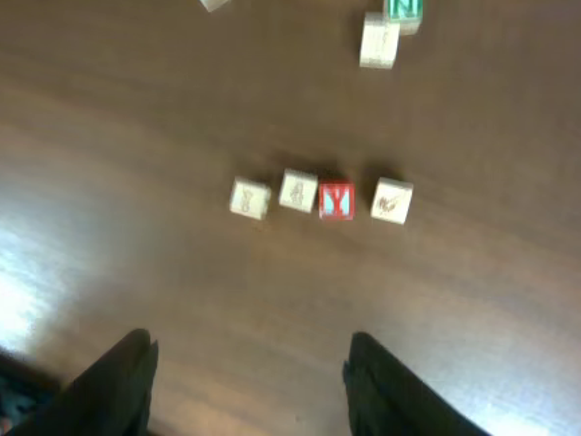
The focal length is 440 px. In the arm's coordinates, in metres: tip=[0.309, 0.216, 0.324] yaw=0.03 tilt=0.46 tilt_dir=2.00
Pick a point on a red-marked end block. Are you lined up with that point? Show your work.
Red-marked end block: pixel (336, 192)
Spot straight below the gripper: (313, 228)
Offset right in the picture ~ 0.020 m
Offset up in the picture ~ 0.034 m
Picture right, in the arm's axes = (cos(yaw), sin(yaw)) = (cos(0.03), sin(0.03)) = (1.000, 0.030)
Picture up, in the arm's axes = (-sin(yaw), cos(yaw)) = (-0.030, 1.000)
Move = offset right * picture right + offset up * picture up = 0.020 * (1.000, 0.030) + 0.034 * (-0.030, 1.000) = (0.019, 0.035) m
New position = tip + move = (0.309, 0.216) + (0.019, 0.035) = (0.328, 0.251) m
Length of the move = sqrt(0.019**2 + 0.035**2) = 0.040 m
Lined up (within 0.02 m)? 0.040 >= 0.02, so no
